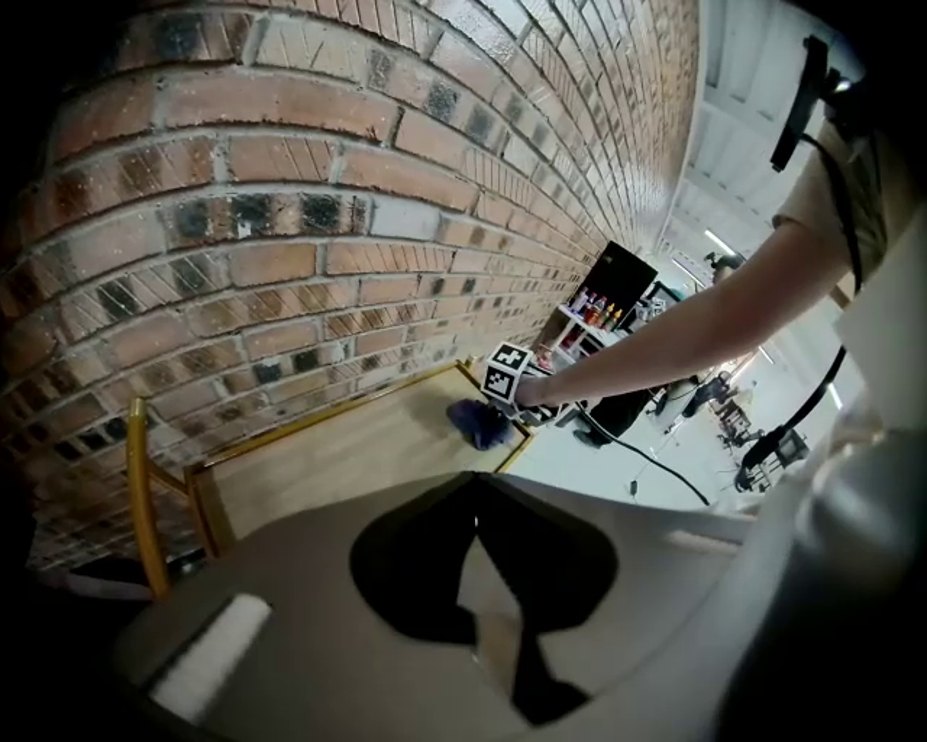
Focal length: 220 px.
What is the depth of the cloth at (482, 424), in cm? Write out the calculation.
Actual size ≈ 13.5 cm
Edge pixels: (458, 400), (501, 443)
Size in pixels = √((501 − 458)² + (443 − 400)²) = 61 px
Depth = focal length × actual size / size in pixels = 220 × 13.5 / 61 = 48.7 cm
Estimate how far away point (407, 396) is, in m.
0.47
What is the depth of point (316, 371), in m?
0.36
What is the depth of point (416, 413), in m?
0.45
